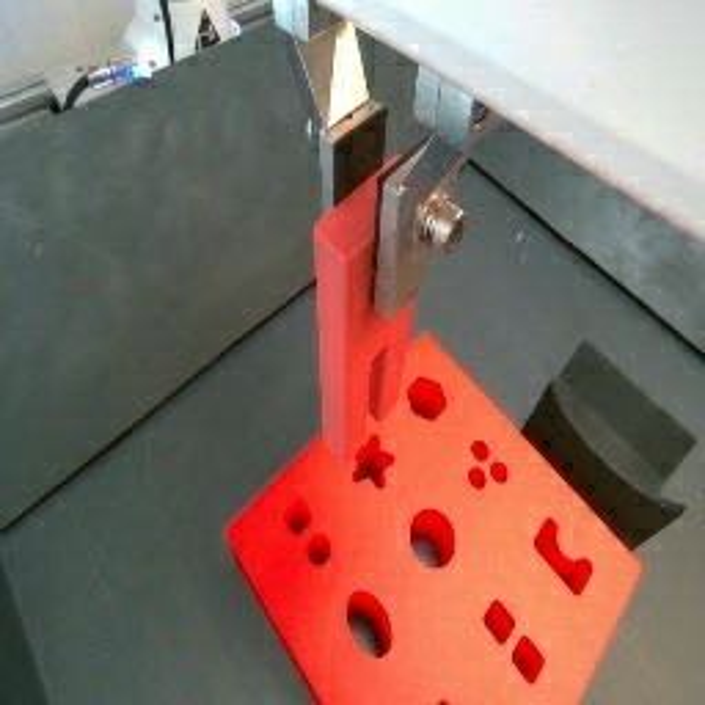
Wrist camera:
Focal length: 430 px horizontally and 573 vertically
What distance is pixel (119, 218) from the camera at? Tell me briefly.
Approximately 377 mm.
Could you check if pixel (337, 172) is closer to the camera than 300 mm?
yes
Work out how far pixel (64, 430) is from the camera's viewpoint. Tell me briefly.
Somewhere near 374 mm.
how far away is pixel (516, 557) from the camera in this shot
Tell me briefly.
Looks like 326 mm.
What's the distance from my viewpoint to pixel (199, 411)? Tell me briefly.
I'd estimate 422 mm.
